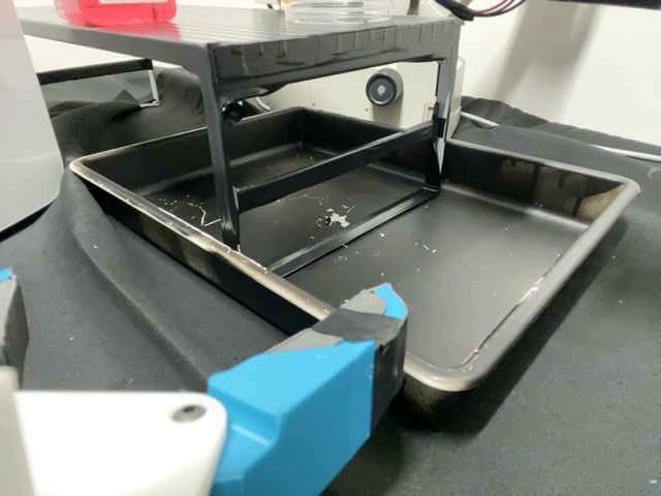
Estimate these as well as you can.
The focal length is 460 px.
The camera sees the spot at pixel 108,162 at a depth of 41.7 cm.
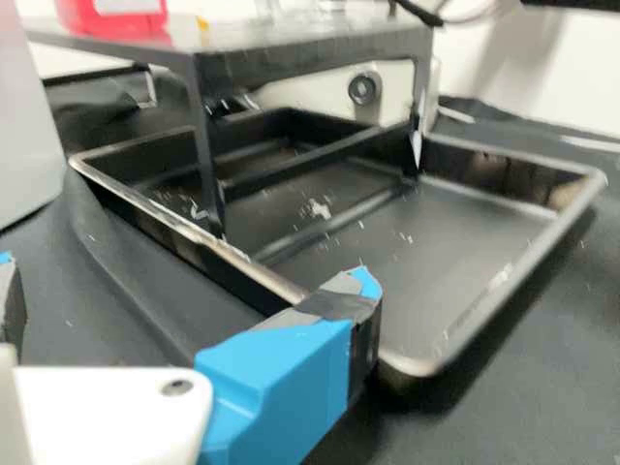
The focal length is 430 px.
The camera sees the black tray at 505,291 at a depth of 22.1 cm.
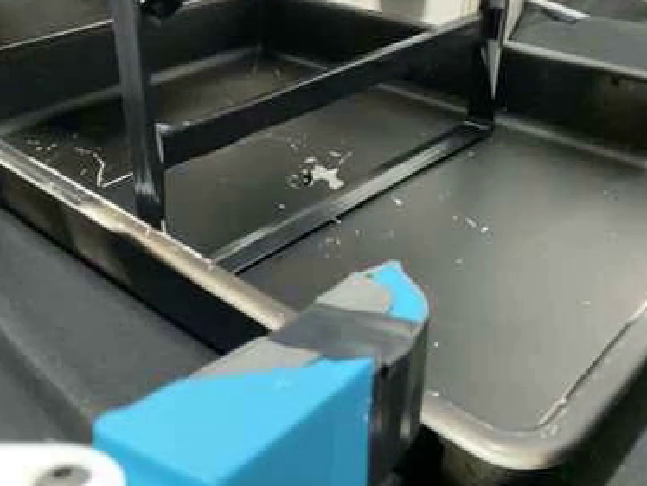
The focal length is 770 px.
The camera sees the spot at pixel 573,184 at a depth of 40.0 cm.
